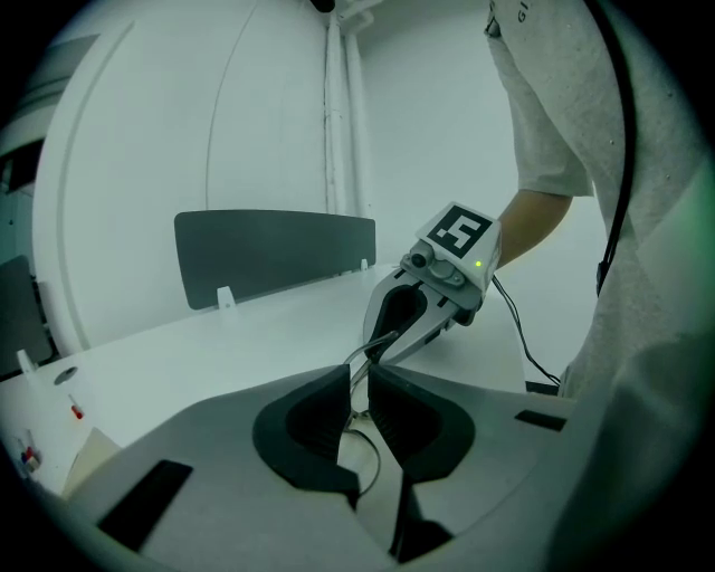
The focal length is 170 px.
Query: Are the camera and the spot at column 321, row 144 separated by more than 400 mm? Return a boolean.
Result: true
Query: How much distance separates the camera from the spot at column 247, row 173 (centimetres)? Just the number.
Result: 47.1
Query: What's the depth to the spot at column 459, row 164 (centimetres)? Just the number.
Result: 72.3
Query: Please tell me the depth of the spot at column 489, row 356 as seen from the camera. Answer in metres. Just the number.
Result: 0.193
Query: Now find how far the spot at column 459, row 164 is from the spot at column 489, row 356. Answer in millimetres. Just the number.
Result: 986
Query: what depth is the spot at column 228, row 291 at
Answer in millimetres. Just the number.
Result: 383
